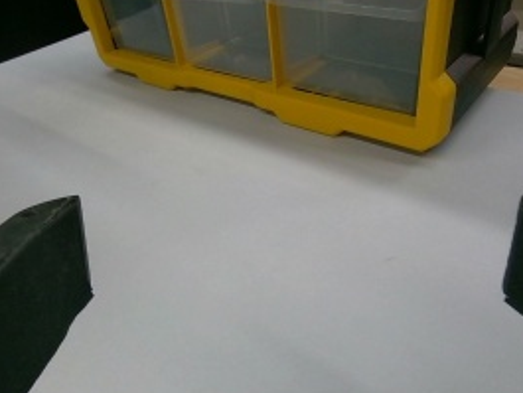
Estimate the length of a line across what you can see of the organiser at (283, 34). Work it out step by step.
Actual size ≈ 41.2 cm
Opposite edges: (97, 49), (514, 49)
Size in the image = 514 - 97 = 417 px
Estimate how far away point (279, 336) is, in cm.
18.8
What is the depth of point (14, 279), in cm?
7.0
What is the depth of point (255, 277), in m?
0.218
